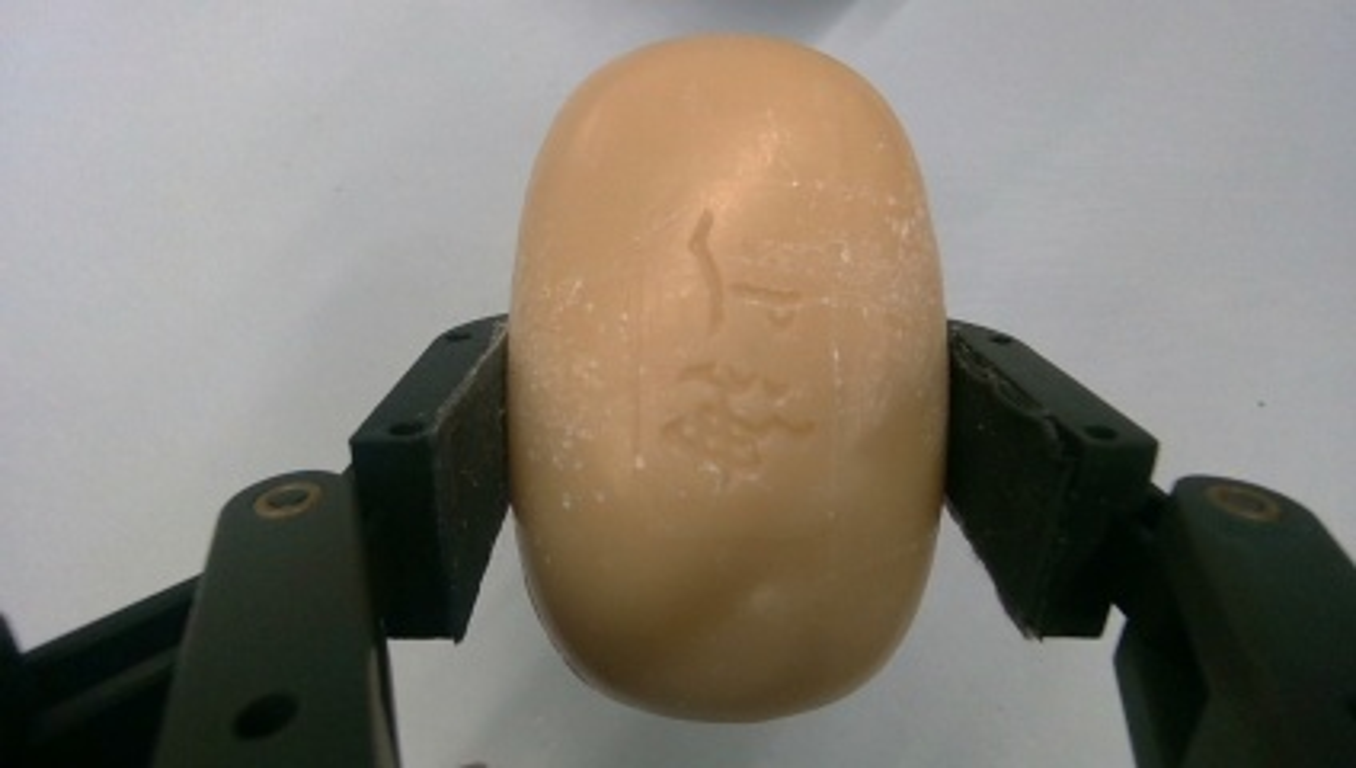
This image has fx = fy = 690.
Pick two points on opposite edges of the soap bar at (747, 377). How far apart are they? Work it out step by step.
True size ≈ 5.8 cm
Edge pixels: (510, 377), (945, 377)
Apparent size = 945 - 510 = 435 px
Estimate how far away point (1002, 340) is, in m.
0.100
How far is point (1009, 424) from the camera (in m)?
0.084
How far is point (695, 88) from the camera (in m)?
0.090
